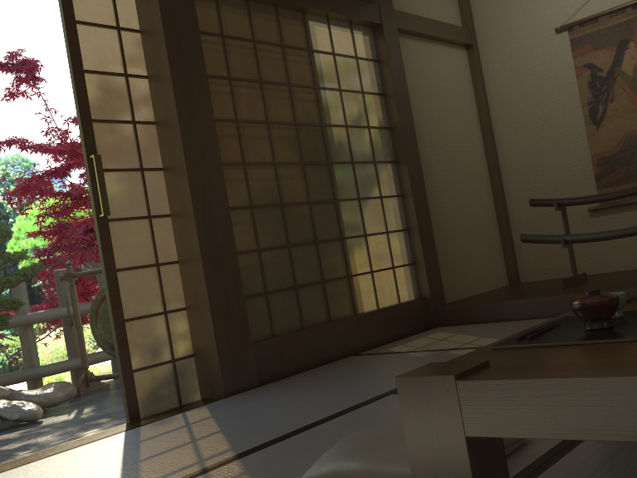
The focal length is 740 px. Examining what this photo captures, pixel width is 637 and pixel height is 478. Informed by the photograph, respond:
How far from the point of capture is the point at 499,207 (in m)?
6.36

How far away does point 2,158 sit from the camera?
947 centimetres

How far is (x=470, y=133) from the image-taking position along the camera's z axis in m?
6.26

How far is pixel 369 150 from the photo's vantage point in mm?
5154

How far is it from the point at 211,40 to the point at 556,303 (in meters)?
2.67

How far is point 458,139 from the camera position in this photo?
20.0ft

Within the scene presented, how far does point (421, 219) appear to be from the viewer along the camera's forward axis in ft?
17.5

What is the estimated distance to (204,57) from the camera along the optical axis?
4107mm

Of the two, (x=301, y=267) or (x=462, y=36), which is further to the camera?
(x=462, y=36)

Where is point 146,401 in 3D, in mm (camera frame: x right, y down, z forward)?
(-849, 804, 3613)

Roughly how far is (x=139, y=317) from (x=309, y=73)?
203cm

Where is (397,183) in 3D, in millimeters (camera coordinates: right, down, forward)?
(571, -403, 5357)

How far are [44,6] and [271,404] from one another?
8.54m

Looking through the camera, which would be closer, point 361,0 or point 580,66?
point 361,0

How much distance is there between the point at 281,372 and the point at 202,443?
1.41 m

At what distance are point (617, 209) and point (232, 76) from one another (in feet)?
10.9

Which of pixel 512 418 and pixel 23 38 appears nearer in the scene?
pixel 512 418

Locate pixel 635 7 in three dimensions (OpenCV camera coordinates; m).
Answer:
(2.37, -1.73, 5.58)

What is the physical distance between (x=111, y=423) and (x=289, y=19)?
8.86 feet

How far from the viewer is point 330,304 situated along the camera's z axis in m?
4.59

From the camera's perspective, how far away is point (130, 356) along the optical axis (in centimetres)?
358

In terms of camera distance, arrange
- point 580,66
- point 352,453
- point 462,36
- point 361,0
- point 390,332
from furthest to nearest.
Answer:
point 462,36 > point 580,66 > point 361,0 > point 390,332 > point 352,453

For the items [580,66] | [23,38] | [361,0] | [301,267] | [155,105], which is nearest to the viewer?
[155,105]
